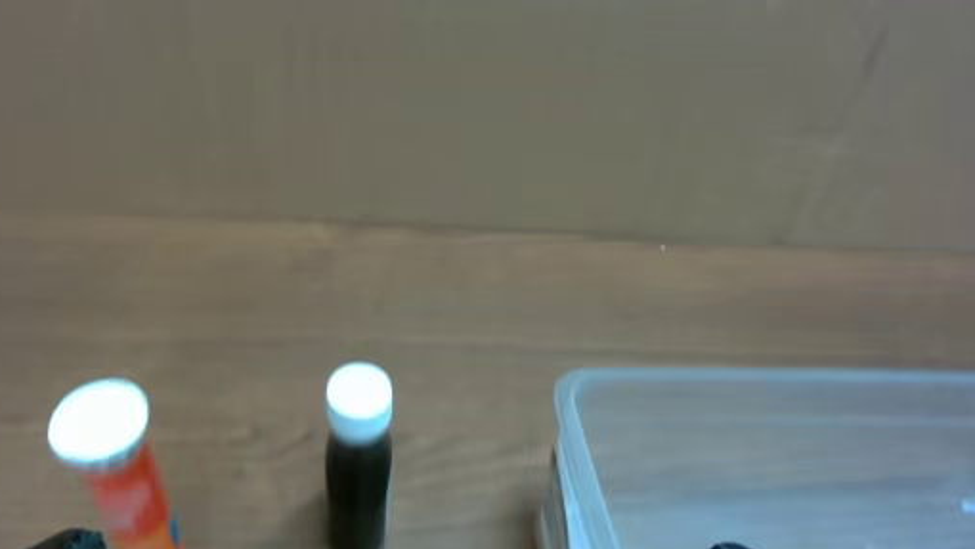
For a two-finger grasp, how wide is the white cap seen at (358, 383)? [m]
Around 0.027 m

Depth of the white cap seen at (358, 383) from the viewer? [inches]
Around 10.9 in

